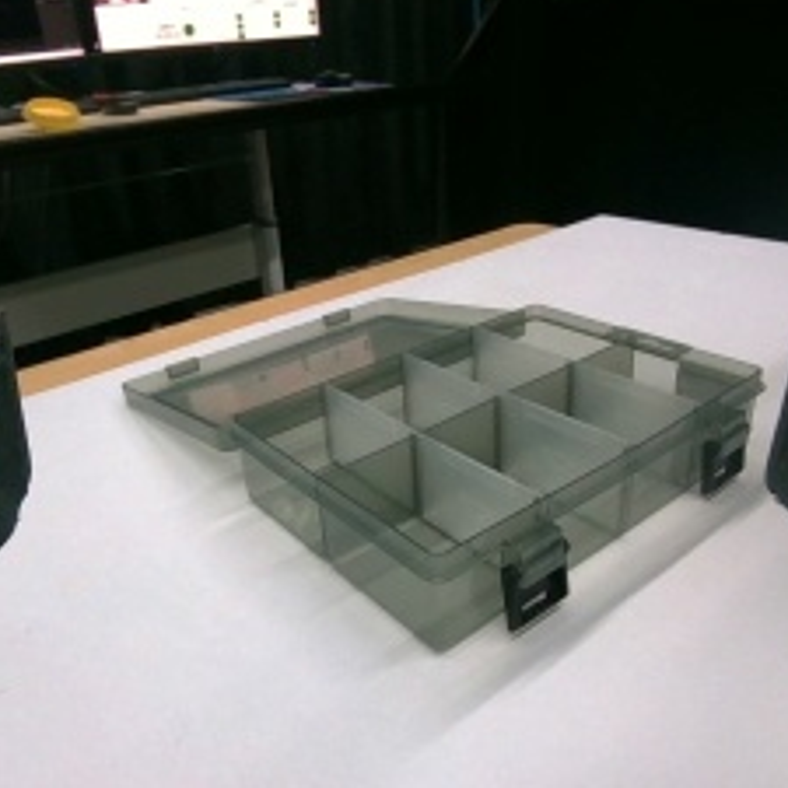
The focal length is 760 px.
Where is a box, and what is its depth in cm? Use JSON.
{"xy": [408, 478], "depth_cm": 30.8}
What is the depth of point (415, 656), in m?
0.25
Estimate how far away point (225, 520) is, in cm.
32.8
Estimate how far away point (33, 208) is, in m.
1.83
